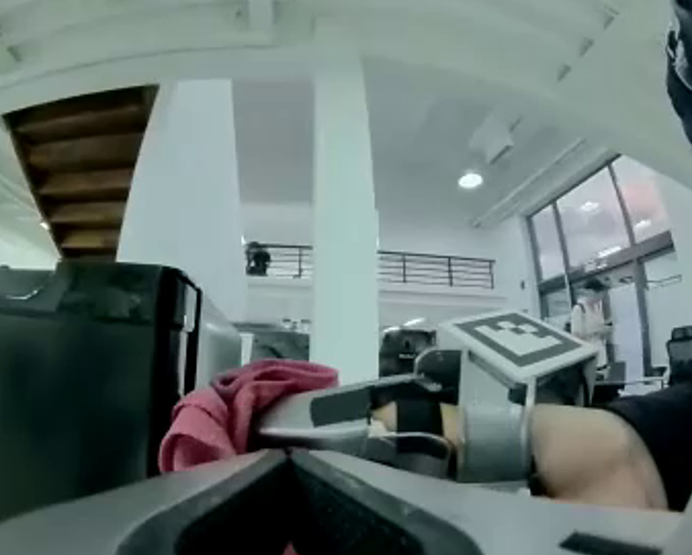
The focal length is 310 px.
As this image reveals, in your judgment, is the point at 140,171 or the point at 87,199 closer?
the point at 140,171

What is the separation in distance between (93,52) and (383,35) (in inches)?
63.47

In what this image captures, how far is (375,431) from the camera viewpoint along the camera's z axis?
0.134 m

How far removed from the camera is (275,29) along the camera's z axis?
138.5cm

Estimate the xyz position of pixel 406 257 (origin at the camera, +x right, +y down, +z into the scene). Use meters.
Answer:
(1.448, -0.494, 7.512)

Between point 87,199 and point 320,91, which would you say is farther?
point 87,199

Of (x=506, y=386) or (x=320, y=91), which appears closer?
(x=506, y=386)

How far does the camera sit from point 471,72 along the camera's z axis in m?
1.563

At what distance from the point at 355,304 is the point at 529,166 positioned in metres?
6.583

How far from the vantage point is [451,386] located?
15.0 centimetres

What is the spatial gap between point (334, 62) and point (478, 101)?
3.124 feet

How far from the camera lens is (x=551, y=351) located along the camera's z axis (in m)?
0.146

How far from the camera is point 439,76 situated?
5.249 feet

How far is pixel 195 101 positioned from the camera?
71.15 inches

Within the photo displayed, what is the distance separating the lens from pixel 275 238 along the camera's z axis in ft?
23.484

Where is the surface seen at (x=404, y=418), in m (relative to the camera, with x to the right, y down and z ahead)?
(0.029, 0.065, 0.138)

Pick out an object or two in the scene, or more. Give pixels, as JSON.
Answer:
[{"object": "cloth", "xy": [238, 408]}]

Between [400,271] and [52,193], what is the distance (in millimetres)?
6753
